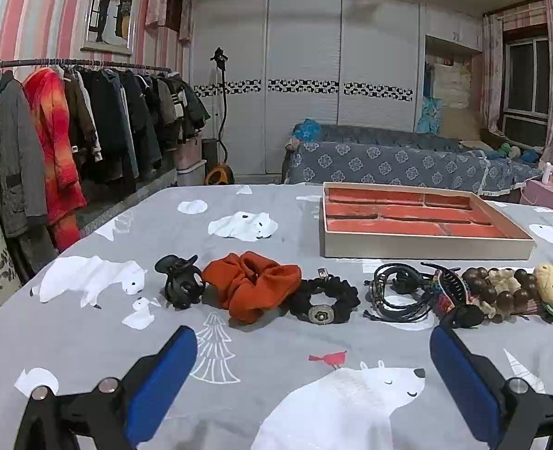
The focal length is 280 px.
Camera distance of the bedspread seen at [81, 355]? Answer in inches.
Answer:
Somewhere near 7.6 inches.
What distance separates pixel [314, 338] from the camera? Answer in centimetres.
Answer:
About 22.2 centimetres.
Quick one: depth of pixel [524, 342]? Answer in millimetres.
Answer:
I'd say 171 millimetres.
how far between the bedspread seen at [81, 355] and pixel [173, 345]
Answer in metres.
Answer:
Around 0.189 metres.
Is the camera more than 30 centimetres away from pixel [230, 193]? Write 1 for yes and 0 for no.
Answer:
1
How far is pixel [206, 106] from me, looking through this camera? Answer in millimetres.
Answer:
It's 3423 millimetres away.
